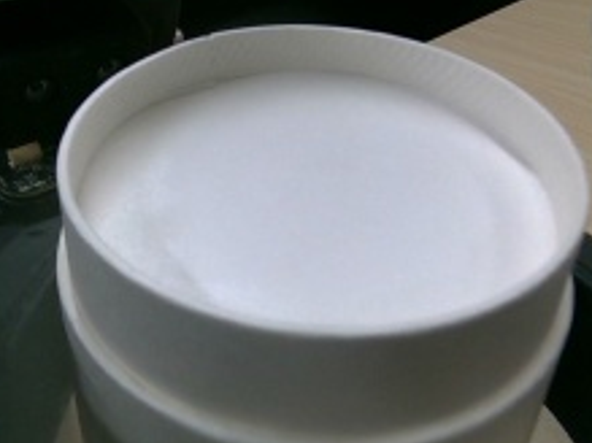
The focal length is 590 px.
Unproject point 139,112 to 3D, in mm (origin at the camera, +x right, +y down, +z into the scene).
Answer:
(-22, -16, 82)

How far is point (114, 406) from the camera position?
0.065 m

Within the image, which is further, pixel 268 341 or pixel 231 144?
pixel 231 144

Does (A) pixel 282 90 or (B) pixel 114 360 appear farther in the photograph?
(A) pixel 282 90

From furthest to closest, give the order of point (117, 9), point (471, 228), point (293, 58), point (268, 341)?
1. point (117, 9)
2. point (293, 58)
3. point (471, 228)
4. point (268, 341)

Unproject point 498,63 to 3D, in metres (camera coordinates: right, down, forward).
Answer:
(0.149, -0.117, 0.447)

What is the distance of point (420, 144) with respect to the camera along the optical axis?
8.3cm

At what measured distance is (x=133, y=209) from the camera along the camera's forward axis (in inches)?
2.75

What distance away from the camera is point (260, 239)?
69 mm

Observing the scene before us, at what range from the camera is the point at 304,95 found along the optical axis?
89 millimetres

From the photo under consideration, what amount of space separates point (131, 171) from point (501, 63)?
0.425 m

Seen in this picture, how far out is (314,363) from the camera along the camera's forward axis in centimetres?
5.4

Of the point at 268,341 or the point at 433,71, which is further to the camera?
the point at 433,71

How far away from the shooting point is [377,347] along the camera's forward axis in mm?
54

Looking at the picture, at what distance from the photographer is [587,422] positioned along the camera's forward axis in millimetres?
85

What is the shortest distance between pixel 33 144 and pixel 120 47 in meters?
0.034

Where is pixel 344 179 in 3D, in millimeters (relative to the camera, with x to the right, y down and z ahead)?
(6, -5, 77)

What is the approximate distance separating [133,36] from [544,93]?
32.7cm

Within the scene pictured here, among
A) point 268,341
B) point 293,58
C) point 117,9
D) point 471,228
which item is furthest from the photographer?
point 117,9

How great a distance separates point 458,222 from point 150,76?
0.153 ft

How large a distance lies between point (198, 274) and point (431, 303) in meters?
0.025

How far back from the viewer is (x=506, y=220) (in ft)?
0.244

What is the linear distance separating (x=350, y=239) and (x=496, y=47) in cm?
45.1
